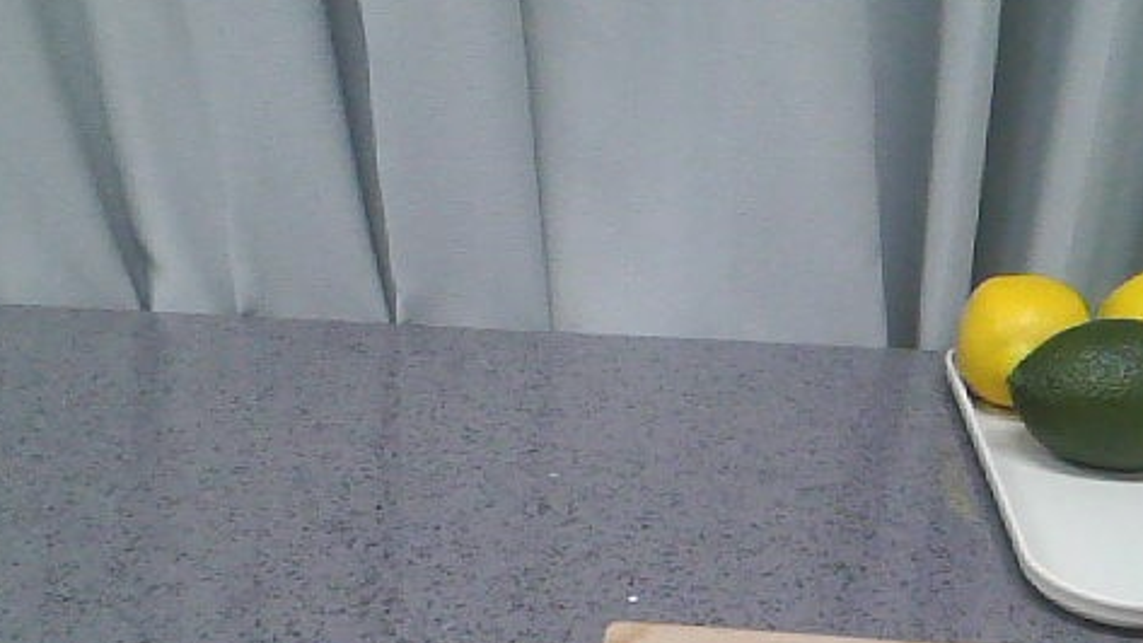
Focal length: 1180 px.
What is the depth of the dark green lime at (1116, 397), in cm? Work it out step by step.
Actual size ≈ 6.4 cm
Opposite edges: (1116, 320), (1116, 470)
Apparent size = 470 − 320 = 150 px
Depth = focal length × actual size / apparent size = 1180 × 6.4 / 150 = 50.3 cm
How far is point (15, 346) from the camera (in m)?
0.63
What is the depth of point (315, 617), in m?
0.41
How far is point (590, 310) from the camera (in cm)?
67.0
